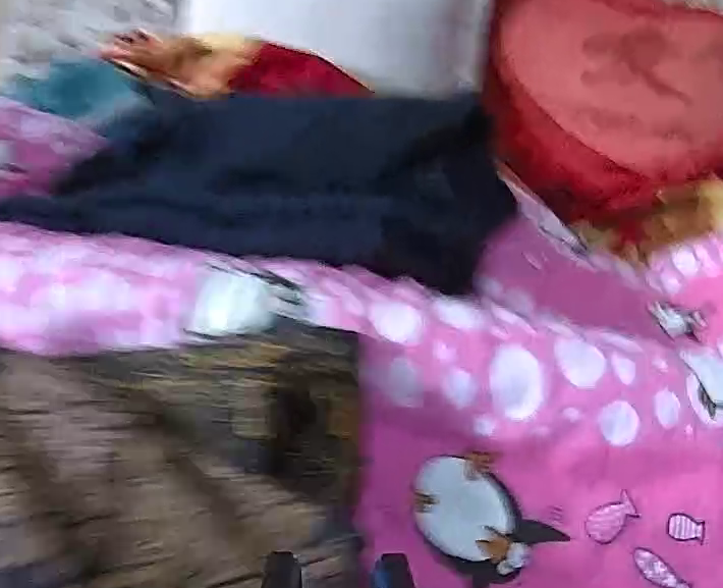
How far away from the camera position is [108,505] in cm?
15.5

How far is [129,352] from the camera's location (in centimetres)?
21.8

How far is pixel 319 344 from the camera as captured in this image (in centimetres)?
19.8

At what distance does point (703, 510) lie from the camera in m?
0.178

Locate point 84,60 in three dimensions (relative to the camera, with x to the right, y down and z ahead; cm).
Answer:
(-35.0, -31.8, 72.1)

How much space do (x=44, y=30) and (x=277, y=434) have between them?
0.962m

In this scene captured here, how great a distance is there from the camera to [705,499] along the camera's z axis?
179 millimetres

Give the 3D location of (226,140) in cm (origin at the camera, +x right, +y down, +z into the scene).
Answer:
(-8.4, -10.0, 38.7)

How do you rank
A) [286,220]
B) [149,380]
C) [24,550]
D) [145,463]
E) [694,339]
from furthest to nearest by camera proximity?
[694,339] > [286,220] > [149,380] > [145,463] > [24,550]

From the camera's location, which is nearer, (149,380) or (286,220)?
(149,380)

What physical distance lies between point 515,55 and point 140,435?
2.233 feet

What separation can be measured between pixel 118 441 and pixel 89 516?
25 mm

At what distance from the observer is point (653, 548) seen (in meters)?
0.177

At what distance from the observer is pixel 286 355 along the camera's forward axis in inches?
7.55

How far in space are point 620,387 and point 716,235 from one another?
316mm

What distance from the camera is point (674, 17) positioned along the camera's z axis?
2.168ft

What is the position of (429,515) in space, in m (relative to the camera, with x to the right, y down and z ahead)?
(0.023, 0.071, 0.194)

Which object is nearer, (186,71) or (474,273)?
(474,273)

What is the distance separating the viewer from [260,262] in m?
0.273

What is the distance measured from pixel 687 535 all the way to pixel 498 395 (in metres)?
0.081

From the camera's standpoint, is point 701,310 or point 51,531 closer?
point 51,531

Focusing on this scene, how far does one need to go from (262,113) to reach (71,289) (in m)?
0.208

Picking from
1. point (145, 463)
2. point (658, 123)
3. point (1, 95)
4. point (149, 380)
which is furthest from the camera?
point (1, 95)
